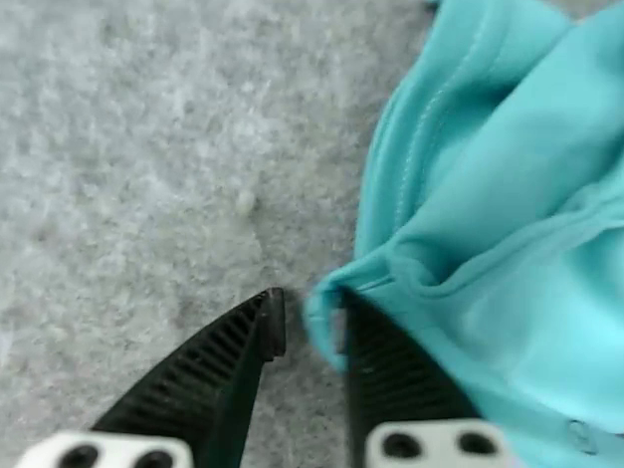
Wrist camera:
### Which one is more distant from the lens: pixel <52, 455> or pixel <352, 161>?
That's pixel <352, 161>.

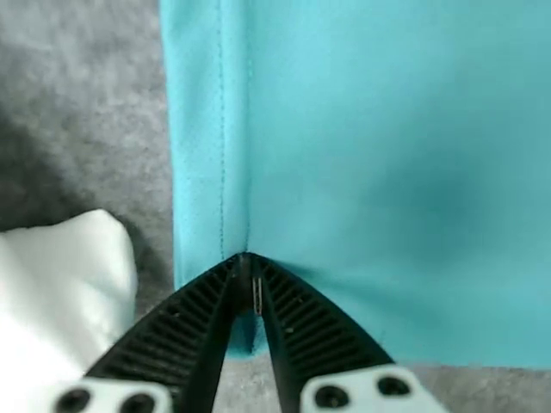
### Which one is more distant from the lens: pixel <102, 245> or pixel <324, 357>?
That's pixel <102, 245>.

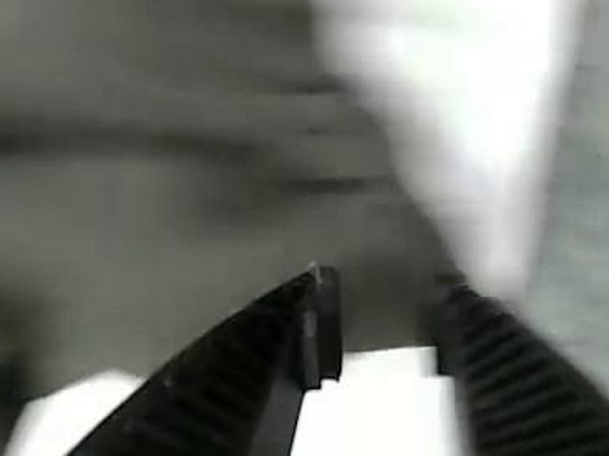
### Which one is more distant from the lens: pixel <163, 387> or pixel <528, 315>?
That's pixel <528, 315>.

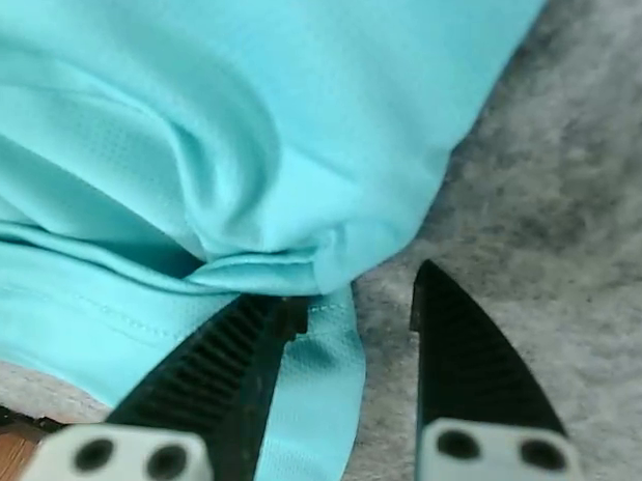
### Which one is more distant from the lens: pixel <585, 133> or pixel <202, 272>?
That's pixel <202, 272>.

